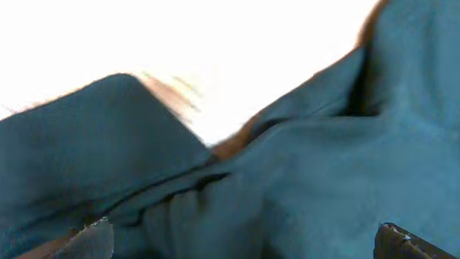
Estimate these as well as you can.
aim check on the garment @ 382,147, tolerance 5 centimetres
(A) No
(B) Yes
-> (A)
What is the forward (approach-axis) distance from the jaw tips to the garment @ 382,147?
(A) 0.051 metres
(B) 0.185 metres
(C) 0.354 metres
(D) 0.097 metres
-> (D)
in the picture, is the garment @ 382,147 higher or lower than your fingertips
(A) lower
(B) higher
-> (B)
